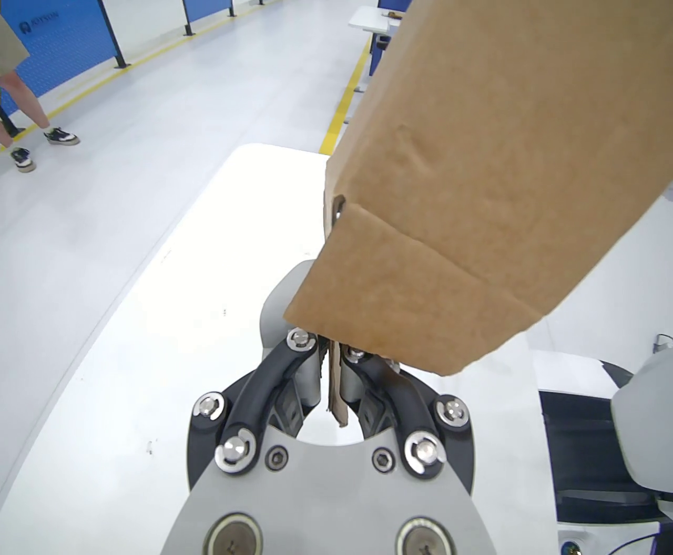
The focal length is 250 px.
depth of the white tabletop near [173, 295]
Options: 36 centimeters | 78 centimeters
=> 36 centimeters
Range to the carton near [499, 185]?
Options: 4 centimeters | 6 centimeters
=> 6 centimeters
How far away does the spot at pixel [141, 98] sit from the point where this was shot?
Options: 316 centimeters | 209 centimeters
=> 209 centimeters
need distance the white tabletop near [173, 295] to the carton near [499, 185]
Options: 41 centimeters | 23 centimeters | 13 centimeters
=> 41 centimeters
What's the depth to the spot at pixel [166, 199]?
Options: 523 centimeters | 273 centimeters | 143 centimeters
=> 143 centimeters
